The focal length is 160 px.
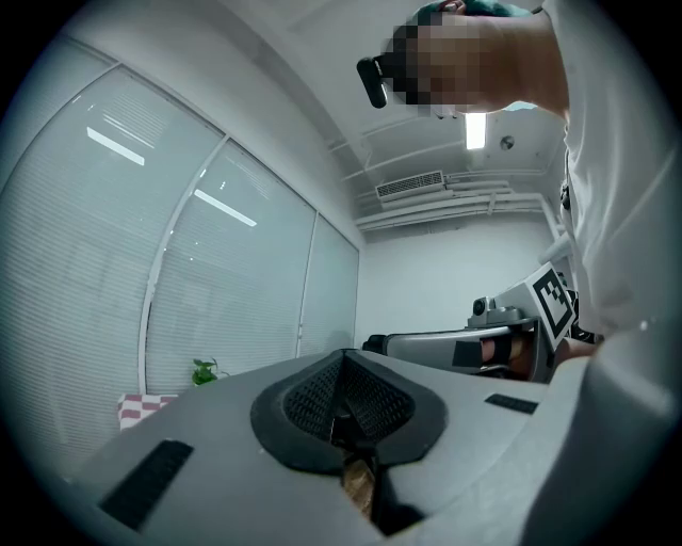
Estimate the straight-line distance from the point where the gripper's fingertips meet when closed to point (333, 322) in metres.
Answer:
1.766

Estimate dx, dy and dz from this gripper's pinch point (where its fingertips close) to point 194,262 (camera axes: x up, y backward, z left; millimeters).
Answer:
(108, -596, 825)

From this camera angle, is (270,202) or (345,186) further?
(345,186)

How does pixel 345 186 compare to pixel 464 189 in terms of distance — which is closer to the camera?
pixel 464 189

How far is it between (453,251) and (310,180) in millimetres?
2212

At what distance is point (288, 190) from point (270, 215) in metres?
0.373

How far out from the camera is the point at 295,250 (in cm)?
141.3

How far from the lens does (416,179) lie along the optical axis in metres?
1.798

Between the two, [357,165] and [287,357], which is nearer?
[287,357]

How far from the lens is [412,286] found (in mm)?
2229

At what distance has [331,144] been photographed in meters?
1.987

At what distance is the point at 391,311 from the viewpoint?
2226 mm

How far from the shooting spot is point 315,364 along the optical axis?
0.086 meters

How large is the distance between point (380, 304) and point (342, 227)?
1252 millimetres

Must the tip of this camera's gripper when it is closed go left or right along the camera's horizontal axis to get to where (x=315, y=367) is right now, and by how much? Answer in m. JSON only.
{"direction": "left", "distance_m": 0.022}

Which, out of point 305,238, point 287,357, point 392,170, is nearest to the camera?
point 287,357

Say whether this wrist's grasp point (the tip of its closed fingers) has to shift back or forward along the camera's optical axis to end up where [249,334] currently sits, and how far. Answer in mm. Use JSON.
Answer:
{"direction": "forward", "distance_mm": 847}

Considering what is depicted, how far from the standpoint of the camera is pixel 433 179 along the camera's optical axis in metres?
1.700

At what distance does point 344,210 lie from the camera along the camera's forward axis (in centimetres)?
229.1

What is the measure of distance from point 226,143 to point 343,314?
82.03 inches

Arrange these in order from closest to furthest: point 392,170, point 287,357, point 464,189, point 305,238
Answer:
1. point 287,357
2. point 305,238
3. point 464,189
4. point 392,170

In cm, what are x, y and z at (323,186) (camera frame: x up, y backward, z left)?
(108.9, -186.5, 23.0)

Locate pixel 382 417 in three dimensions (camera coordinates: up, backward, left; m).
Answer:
(-0.074, -0.064, -0.021)

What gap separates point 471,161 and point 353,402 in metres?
2.925

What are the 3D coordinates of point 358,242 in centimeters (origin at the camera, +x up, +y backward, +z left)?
(49.4, -259.2, -27.6)

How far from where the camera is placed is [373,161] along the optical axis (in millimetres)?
2080

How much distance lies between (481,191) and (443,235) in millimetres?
865
